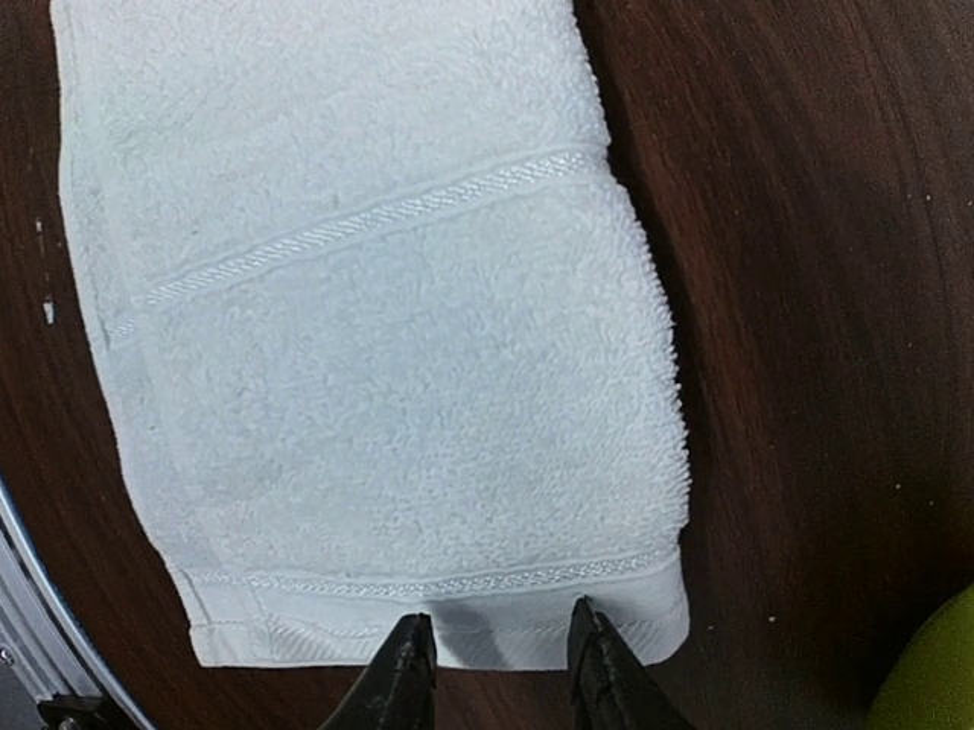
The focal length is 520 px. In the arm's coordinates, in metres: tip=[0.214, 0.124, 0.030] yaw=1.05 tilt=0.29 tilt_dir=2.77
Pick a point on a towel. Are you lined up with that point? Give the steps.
Towel: at (373, 304)
Going straight down, the gripper lands at: (504, 609)
Gap right in the image ≈ -0.023 m
Gap up in the image ≈ 0.065 m
Image right, in the arm's axes = (cos(yaw), sin(yaw)) = (cos(1.05), sin(1.05)) = (0.498, 0.867)
Image up, in the arm's axes = (-sin(yaw), cos(yaw)) = (-0.867, 0.498)
Move = gap right × image right + gap up × image up = -0.023 × (0.498, 0.867) + 0.065 × (-0.867, 0.498) = (-0.068, 0.012) m
New position = tip + move = (0.214, 0.124) + (-0.068, 0.012) = (0.146, 0.136) m
Length of the move = √((-0.068)² + 0.012²) = 0.069 m
Lined up (within 0.02 m)? 0.069 ≥ 0.02, so no
